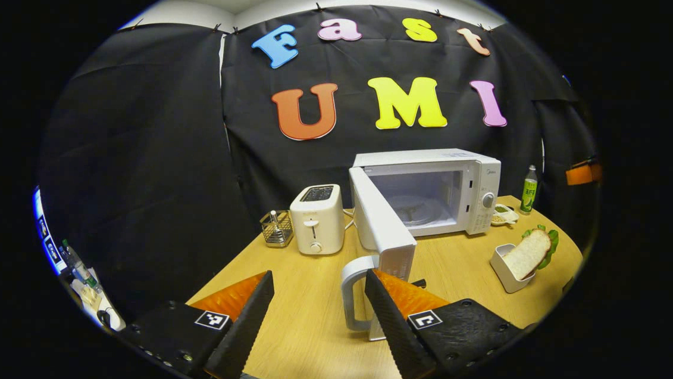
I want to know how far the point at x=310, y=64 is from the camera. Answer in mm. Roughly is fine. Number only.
710
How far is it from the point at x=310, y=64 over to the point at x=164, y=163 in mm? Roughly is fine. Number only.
793
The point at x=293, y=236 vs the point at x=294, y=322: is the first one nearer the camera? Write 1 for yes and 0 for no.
0
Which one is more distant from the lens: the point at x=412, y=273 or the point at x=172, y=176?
point at x=172, y=176
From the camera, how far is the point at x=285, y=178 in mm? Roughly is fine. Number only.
840
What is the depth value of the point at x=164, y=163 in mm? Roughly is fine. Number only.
479
